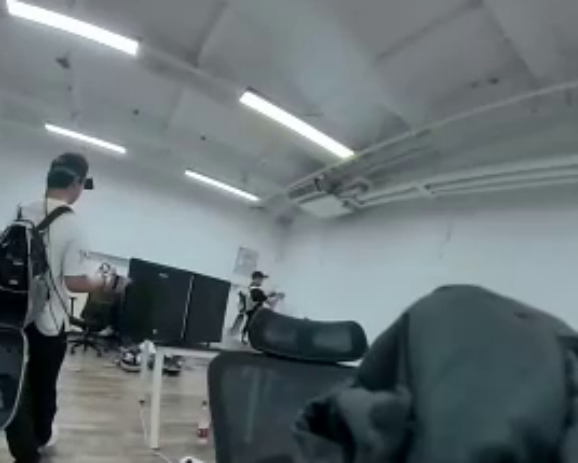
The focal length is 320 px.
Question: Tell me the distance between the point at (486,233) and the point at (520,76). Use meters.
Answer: Straight line: 1.66 m.

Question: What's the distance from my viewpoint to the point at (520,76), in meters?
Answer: It's 2.69 m away.

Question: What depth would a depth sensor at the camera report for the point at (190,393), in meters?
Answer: Around 3.54 m.

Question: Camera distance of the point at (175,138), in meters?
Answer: Its depth is about 5.48 m.

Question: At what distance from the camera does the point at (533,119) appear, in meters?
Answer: Maybe 2.80 m.

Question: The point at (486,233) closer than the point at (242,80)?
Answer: yes

